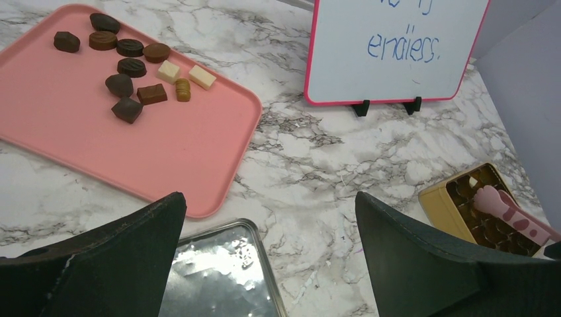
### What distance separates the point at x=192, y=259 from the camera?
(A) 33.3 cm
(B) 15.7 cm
A

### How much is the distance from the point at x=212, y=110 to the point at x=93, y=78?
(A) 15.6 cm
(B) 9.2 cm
A

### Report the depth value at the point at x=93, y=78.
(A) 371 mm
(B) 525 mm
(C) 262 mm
A

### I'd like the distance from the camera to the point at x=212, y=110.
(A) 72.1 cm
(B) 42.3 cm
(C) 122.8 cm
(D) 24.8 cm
B

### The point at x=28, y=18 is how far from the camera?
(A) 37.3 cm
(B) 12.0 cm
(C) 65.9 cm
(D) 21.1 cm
A

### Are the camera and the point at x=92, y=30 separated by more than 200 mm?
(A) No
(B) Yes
B

